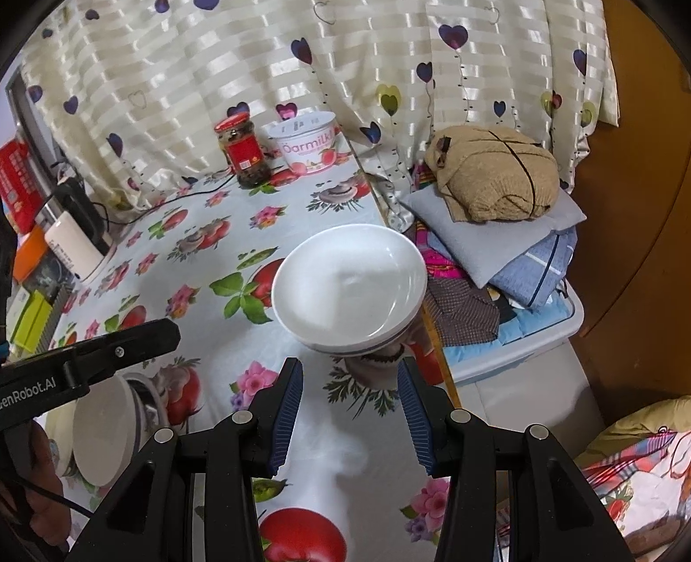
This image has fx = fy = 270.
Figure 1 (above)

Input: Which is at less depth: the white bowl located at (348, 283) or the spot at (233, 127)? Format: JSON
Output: {"estimate": "white bowl located at (348, 283)"}
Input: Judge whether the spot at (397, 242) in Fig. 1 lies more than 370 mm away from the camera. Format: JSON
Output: {"estimate": false}
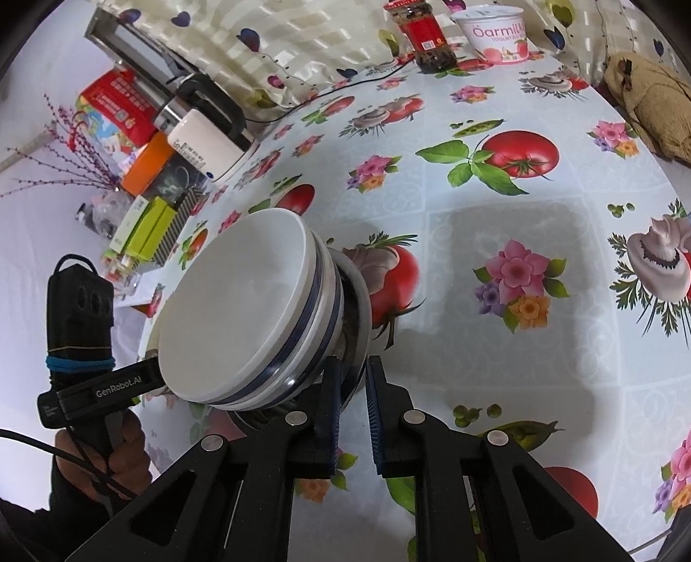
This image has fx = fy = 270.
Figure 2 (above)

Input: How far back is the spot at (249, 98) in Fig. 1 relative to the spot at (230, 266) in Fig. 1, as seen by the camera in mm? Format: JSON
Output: {"estimate_mm": 99}
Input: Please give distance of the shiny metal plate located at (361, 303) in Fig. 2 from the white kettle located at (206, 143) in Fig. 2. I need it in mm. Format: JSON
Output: {"estimate_mm": 523}
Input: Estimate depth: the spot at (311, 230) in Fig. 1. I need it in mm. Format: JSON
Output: {"estimate_mm": 331}
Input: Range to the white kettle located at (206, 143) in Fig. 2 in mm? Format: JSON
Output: {"estimate_mm": 456}
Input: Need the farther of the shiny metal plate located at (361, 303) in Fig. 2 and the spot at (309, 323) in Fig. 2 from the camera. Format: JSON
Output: {"estimate": "shiny metal plate located at (361, 303) in Fig. 2"}
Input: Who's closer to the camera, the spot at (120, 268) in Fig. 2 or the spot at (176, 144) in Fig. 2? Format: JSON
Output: {"estimate": "spot at (176, 144) in Fig. 2"}
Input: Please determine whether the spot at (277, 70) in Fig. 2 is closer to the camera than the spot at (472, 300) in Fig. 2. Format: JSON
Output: {"estimate": false}
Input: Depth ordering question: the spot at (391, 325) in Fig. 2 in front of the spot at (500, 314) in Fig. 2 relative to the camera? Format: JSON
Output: {"estimate": false}
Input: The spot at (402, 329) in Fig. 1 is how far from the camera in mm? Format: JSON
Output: {"estimate_mm": 164}
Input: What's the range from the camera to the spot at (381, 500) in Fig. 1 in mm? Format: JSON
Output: {"estimate_mm": 139}
